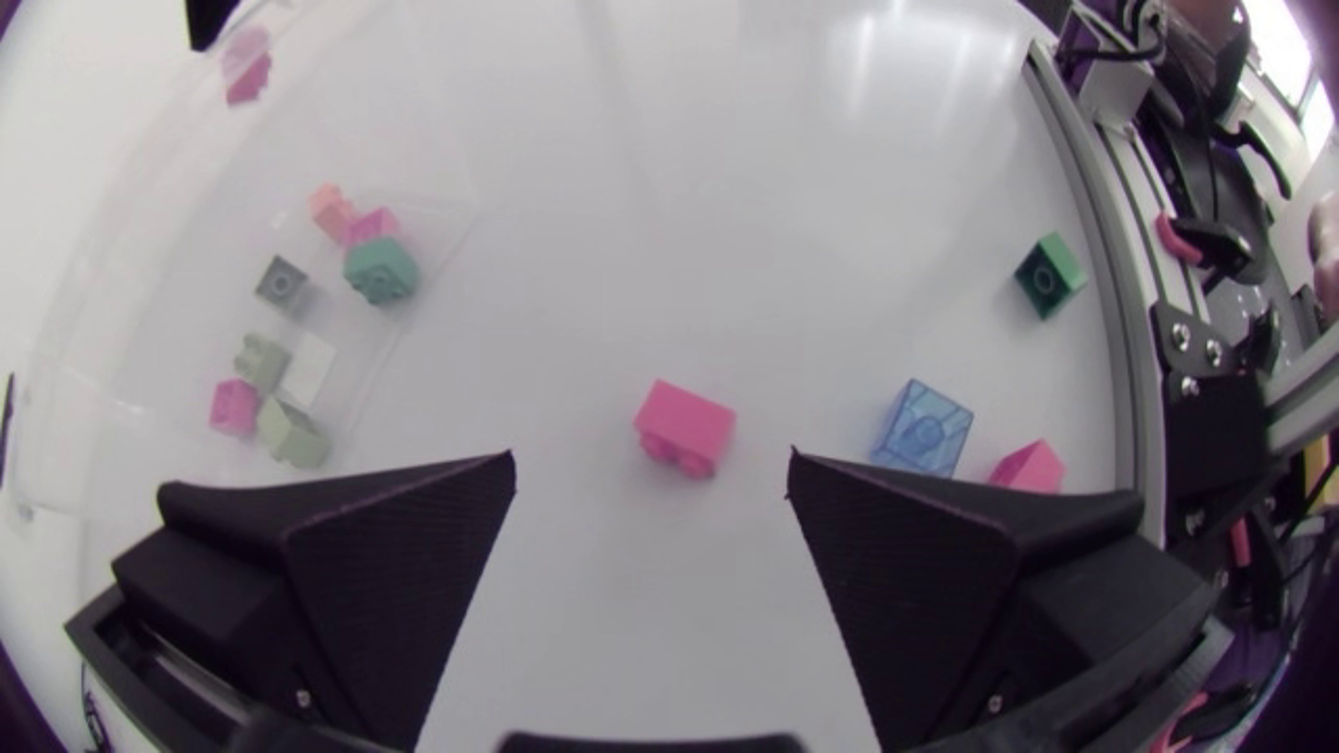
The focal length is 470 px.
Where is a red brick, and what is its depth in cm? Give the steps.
Pixel: (685, 427)
Endpoints: (639, 412), (725, 450)
Apparent size = √((725 − 639)² + (450 − 412)²) = 94 px
Actual size ≈ 3.3 cm
Distance = focal length × actual size / apparent size = 470 × 3.3 / 94 = 16.5 cm
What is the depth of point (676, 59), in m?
0.309
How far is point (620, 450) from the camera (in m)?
0.191
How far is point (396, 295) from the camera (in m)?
0.244
